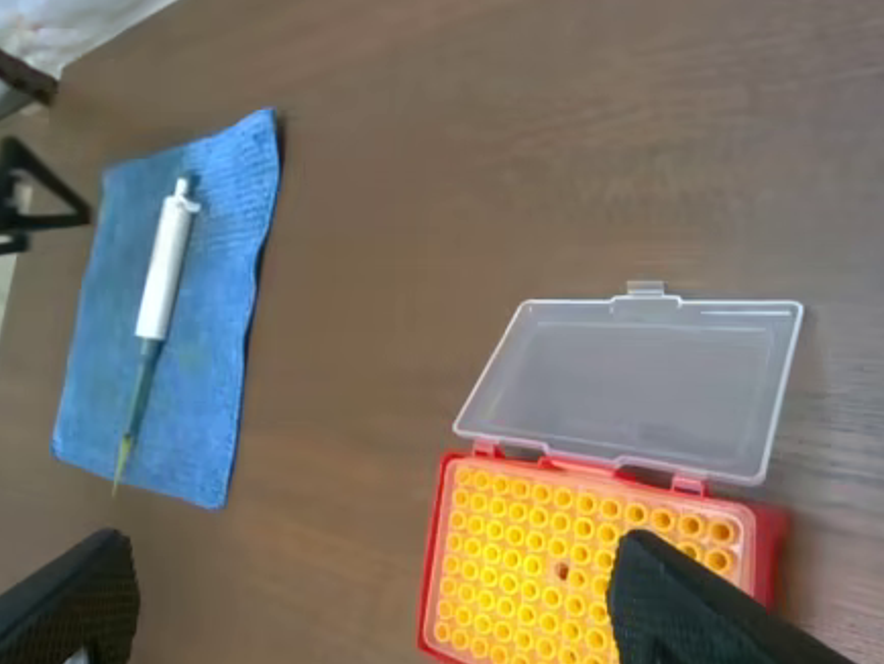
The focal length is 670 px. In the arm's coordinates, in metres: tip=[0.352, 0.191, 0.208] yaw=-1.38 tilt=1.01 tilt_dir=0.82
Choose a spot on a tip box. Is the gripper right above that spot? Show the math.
Tip box: pixel (579, 573)
Where the gripper would land: (719, 548)
Offset right in the image ≈ -0.049 m
Offset up in the image ≈ -0.011 m
Image right, in the arm's axes = (cos(yaw), sin(yaw)) = (cos(-1.38), sin(-1.38)) = (0.190, -0.982)
Image up, in the arm's axes = (-sin(yaw), cos(yaw)) = (0.982, 0.190)
Move = offset right · image right + offset up · image up = -0.049 · (0.190, -0.982) + (-0.011) · (0.982, 0.190) = (-0.020, 0.046) m
New position = tip + move = (0.352, 0.191) + (-0.020, 0.046) = (0.332, 0.237) m
Length of the move = √((-0.020)² + 0.046²) = 0.050 m
Lined up (within 0.02 m)? 0.050 ≥ 0.02, so no
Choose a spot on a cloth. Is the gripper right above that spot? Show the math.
Cloth: pixel (202, 351)
Where the gripper would land: (719, 548)
Offset right in the image ≈ -0.377 m
Offset up in the image ≈ 0.129 m
Image right, in the arm's axes = (cos(yaw), sin(yaw)) = (cos(-1.38), sin(-1.38)) = (0.190, -0.982)
Image up, in the arm's axes = (-sin(yaw), cos(yaw)) = (0.982, 0.190)
Move = offset right · image right + offset up · image up = -0.377 · (0.190, -0.982) + 0.129 · (0.982, 0.190) = (0.055, 0.395) m
New position = tip + move = (0.352, 0.191) + (0.055, 0.395) = (0.407, 0.586) m
Length of the move = √(0.055² + 0.395²) = 0.399 m
Lined up (within 0.02 m)? 0.399 ≥ 0.02, so no
